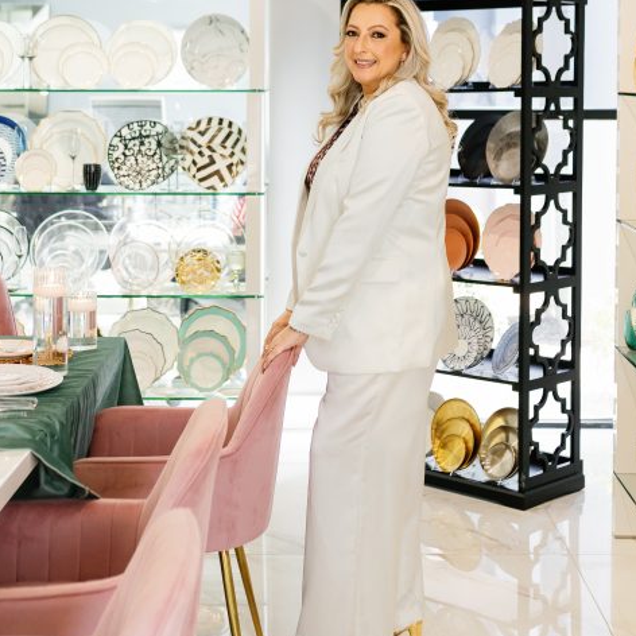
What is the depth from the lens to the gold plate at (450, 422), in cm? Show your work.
Edge pixels: (442, 401), (476, 450)
Actual size across the view ≈ 21.6 cm
Size in the image = sqrt((476 - 442)^2 + (450 - 401)^2) = 60 px
Focal length ≈ 1280 px
Depth = focal length * actual size / size in the image = 1280 * 21.6 / 60 = 460.8 cm
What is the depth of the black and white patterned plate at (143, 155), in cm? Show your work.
Edge pixels: (106, 155), (179, 155)
Actual size across the view ≈ 28.6 cm
Size in the image = 179 - 106 = 73 px
Depth = focal length * actual size / size in the image = 1280 * 28.6 / 73 = 501.5 cm
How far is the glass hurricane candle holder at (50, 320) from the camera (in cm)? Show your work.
Edge pixels: (51, 268), (51, 368)
Actual size across the view ≈ 25.5 cm
Size in the image = 368 - 268 = 100 px
Depth = focal length * actual size / size in the image = 1280 * 25.5 / 100 = 326.4 cm
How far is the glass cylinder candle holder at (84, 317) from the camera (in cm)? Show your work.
Edge pixels: (80, 290), (81, 350)
Actual size across the view ≈ 16.3 cm
Size in the image = sqrt((81 - 80)^2 + (350 - 290)^2) = 60 px
Depth = focal length * actual size / size in the image = 1280 * 16.3 / 60 = 347.7 cm
